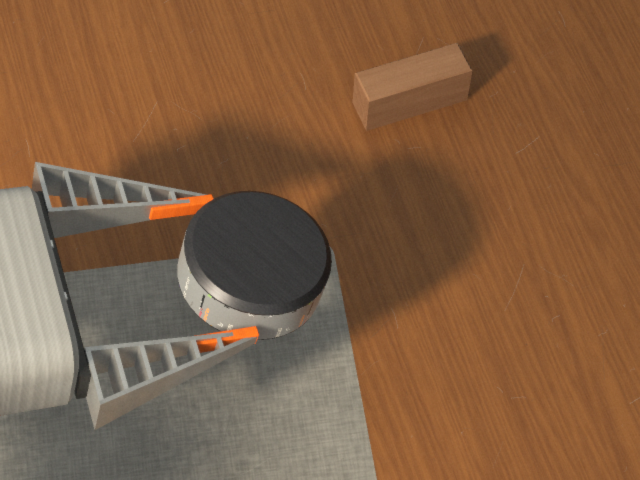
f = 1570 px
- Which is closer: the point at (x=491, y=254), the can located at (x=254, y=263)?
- The can located at (x=254, y=263).
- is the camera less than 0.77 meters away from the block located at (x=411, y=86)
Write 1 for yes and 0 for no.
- 0
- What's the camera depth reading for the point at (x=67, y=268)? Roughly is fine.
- Approximately 1.02 meters.
